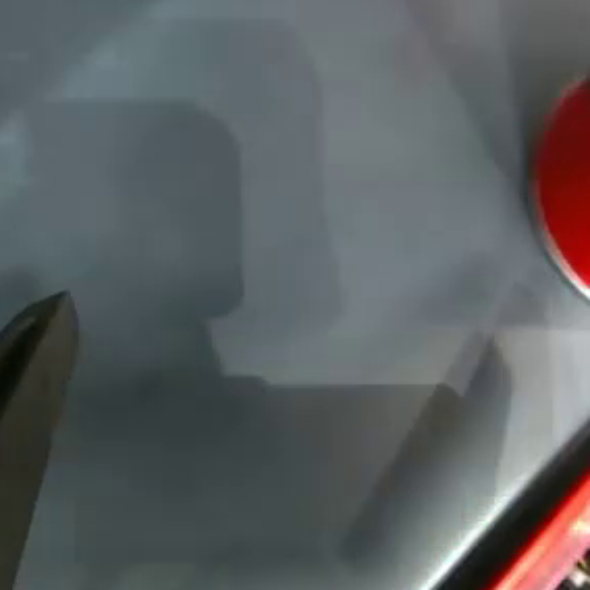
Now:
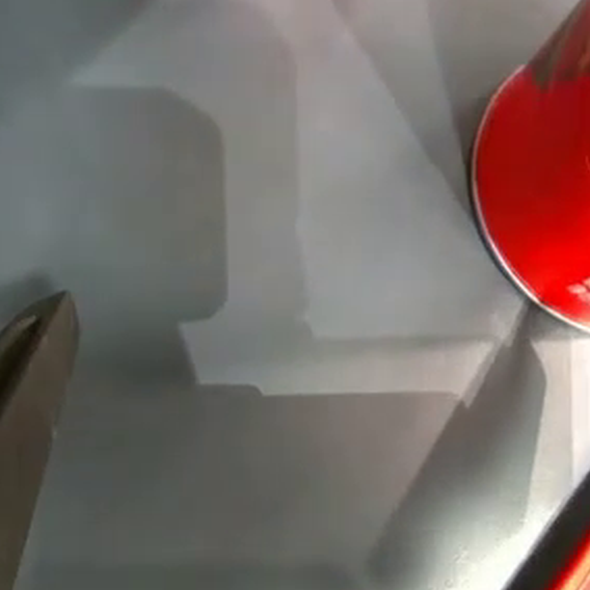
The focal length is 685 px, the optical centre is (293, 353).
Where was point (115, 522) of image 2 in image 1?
[282, 294]
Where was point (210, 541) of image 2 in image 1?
[364, 320]
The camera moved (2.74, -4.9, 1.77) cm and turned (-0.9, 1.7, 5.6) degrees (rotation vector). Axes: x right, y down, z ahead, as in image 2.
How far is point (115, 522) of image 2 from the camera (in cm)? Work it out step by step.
Same point in image 1: (282, 294)
Lens distortion: small
Without the rotation = (282, 294) rotated by (0.9, -1.7, -5.6) degrees = (255, 285)
Shift in y = 285 - 522 = -237 px
Pixels from centre = 285 - 353 = -68 px
Depth = (focal length * move down - pixels from centre * move ahead) / shift = (685 * (-4.9) - (-68) * 1.77) / (-237) = (-3356.5 - (-120.36)) / (-237) = -3236.14 / (-237) = 13.7 cm
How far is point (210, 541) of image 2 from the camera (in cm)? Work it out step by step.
Same point in image 1: (364, 320)
Lens distortion: small
Without the rotation = (364, 320) rotated by (0.9, -1.7, -5.6) degrees = (340, 304)
Shift in y = 304 - 541 = -237 px
Pixels from centre = 304 - 353 = -49 px
Depth = (focal length * move down - pixels from centre * move ahead) / shift = (685 * (-4.9) - (-49) * 1.77) / (-237) = (-3356.5 - (-86.73)) / (-237) = -3269.77 / (-237) = 13.8 cm
